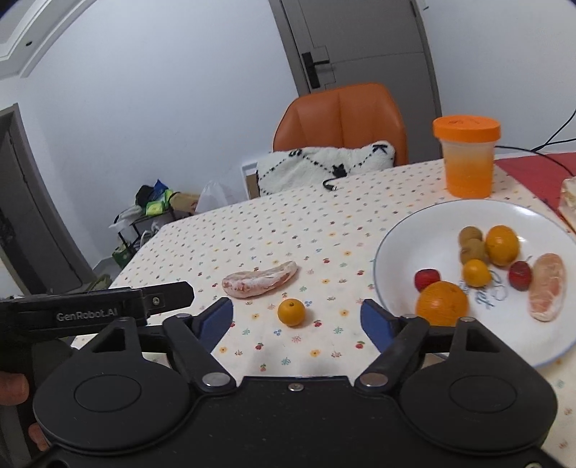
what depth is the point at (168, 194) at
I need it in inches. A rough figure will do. It's 68 inches away.
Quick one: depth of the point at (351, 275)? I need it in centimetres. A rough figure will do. 27 centimetres or so.
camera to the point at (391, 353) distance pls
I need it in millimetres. It's 68 millimetres away.
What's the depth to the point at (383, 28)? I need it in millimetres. I'd say 1180 millimetres.
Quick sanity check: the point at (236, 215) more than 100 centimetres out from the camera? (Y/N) N
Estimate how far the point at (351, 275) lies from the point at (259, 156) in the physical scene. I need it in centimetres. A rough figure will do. Looks like 156 centimetres.
